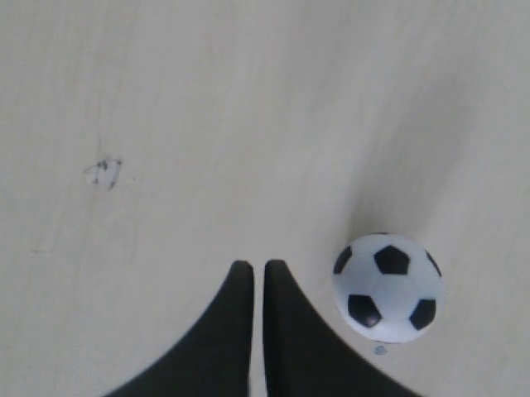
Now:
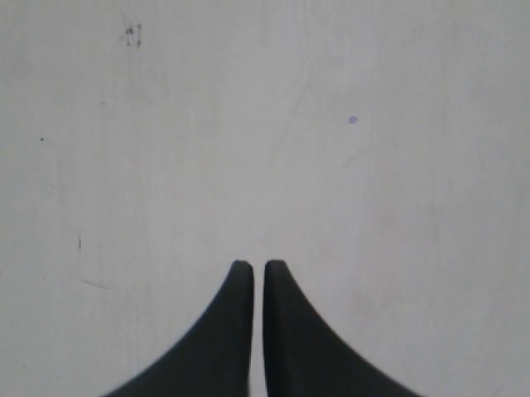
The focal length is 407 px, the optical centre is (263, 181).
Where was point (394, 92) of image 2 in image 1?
[447, 332]
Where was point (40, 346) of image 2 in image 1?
out of view
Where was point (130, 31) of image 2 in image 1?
[103, 166]
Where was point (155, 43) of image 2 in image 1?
[136, 192]
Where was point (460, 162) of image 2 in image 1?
out of view
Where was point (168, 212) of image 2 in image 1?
out of view
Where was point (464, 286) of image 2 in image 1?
out of view
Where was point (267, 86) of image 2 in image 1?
hidden
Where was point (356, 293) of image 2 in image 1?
out of view
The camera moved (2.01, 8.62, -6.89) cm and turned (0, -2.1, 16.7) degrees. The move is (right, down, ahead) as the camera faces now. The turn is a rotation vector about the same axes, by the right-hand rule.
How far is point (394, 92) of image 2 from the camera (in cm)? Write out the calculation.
Same point in image 1: (447, 332)
Lens distortion: small
Corrected for the turn = (447, 332) rotated by (0, 2.1, -16.7) degrees = (502, 272)
Parallax in y = 272 - 92 = 180 px
Pixels from centre = 272 - 181 = 91 px
Depth = (focal length × move down - pixels from centre × move ahead) / parallax = (407 × 8.62 - 91 × (-6.89)) / 180 = (3508.34 - (-626.99)) / 180 = 4135.33 / 180 = 23.0 cm
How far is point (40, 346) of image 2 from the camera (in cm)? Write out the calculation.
Same point in image 1: out of view, so can't triangulate
Depth by eye ≈ 23.5 cm
